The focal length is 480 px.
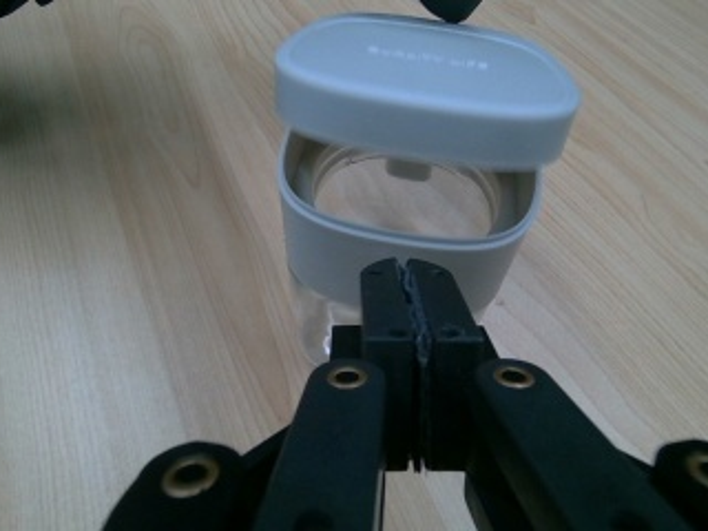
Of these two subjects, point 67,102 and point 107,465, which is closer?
point 107,465

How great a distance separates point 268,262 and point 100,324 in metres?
0.08

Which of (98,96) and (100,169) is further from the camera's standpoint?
(98,96)

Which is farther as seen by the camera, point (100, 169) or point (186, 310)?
point (100, 169)

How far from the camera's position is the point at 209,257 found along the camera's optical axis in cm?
24.3

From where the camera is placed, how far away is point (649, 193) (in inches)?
11.10

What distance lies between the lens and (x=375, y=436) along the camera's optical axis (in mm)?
59

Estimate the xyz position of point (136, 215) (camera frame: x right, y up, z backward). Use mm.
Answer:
(-115, 26, -256)

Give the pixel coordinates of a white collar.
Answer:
(337, 237)

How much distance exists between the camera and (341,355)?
0.293 feet

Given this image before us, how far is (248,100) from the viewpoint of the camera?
1.027 ft

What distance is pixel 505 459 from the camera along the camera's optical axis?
0.06 m

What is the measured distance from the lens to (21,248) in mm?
241

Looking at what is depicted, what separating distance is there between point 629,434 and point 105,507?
0.21 meters

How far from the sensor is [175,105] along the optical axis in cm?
30.8

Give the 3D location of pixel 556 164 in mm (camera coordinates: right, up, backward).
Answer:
(124, 62, -292)

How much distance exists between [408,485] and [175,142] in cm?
22.8

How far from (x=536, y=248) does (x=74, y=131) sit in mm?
277
